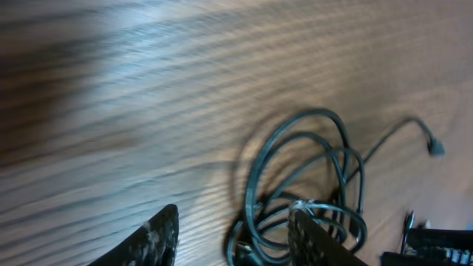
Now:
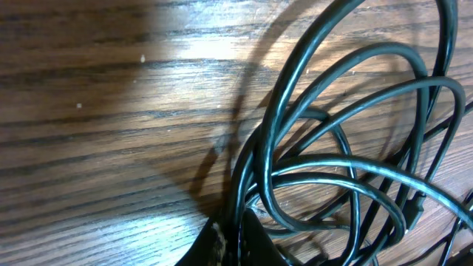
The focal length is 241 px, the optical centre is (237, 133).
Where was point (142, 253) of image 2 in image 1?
out of view
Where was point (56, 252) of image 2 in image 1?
out of view
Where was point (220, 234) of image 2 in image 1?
on the gripper
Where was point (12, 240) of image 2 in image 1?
out of view
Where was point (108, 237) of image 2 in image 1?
out of view
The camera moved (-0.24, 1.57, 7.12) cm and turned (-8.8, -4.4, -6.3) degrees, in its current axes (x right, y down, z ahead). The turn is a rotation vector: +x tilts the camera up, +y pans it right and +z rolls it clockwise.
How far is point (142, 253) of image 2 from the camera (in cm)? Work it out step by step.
In image 1: out of view, so can't triangulate
Estimated depth ≈ 9.2 cm
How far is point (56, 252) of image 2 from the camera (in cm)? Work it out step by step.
In image 1: out of view, so can't triangulate
Estimated depth ≈ 7.6 cm
